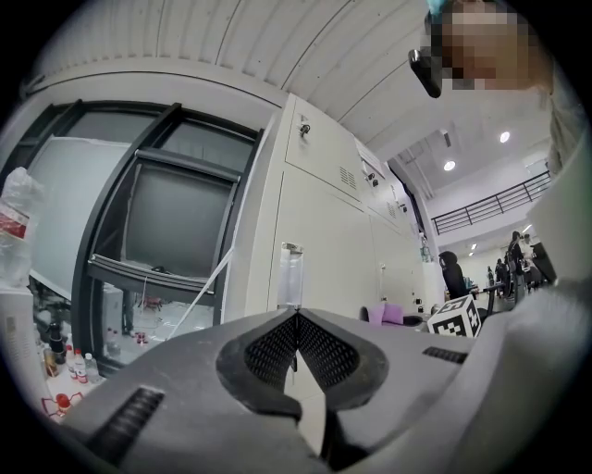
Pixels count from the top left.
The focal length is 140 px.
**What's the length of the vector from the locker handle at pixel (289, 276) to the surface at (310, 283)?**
0.041 metres.

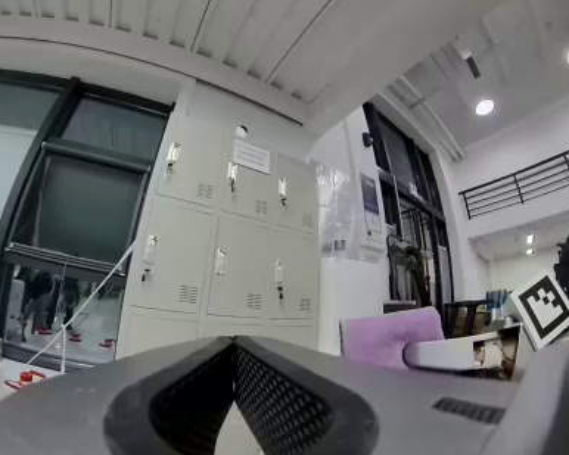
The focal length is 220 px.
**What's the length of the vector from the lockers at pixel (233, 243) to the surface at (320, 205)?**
0.638 metres.

